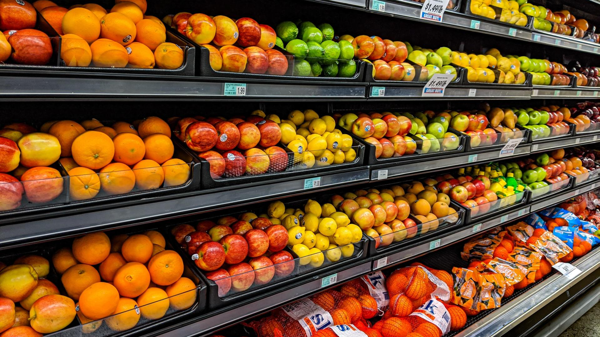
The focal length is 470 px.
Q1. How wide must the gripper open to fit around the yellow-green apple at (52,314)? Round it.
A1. Maybe 8 centimetres.

